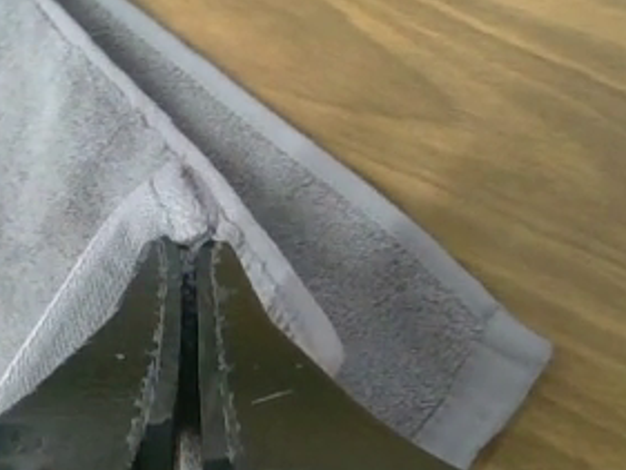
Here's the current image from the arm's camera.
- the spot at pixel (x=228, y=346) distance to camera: 10 centimeters
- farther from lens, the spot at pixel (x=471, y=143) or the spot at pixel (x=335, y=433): the spot at pixel (x=471, y=143)
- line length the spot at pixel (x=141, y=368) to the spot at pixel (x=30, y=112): 18 centimeters
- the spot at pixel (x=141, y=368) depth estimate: 10 centimeters
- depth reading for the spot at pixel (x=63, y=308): 24 centimeters
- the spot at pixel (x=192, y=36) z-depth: 25 centimeters
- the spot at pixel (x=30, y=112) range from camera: 26 centimeters
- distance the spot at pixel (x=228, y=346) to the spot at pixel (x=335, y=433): 2 centimeters
